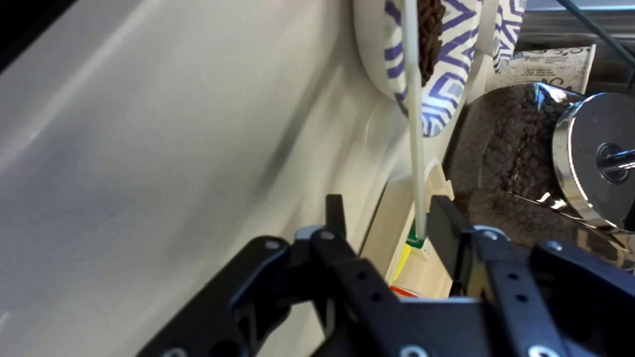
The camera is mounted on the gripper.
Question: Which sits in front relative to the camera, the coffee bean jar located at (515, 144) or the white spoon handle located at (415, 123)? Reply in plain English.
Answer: Between the white spoon handle located at (415, 123) and the coffee bean jar located at (515, 144), the nearer to the camera turns out to be the white spoon handle.

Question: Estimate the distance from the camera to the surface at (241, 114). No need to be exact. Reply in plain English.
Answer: The surface at (241, 114) appears at a camera distance of 14 cm.

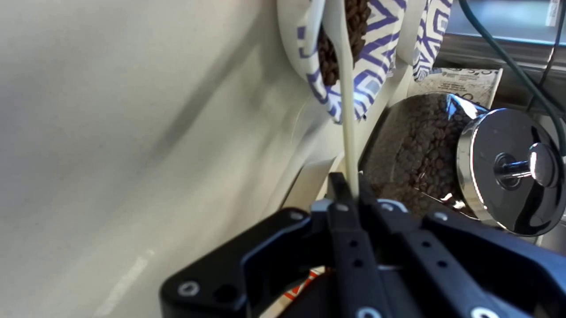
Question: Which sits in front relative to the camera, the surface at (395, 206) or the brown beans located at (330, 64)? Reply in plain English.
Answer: Between the brown beans located at (330, 64) and the surface at (395, 206), the nearer to the camera turns out to be the surface at (395, 206).

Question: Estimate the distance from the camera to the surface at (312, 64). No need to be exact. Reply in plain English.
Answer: The surface at (312, 64) appears at a camera distance of 15 cm.

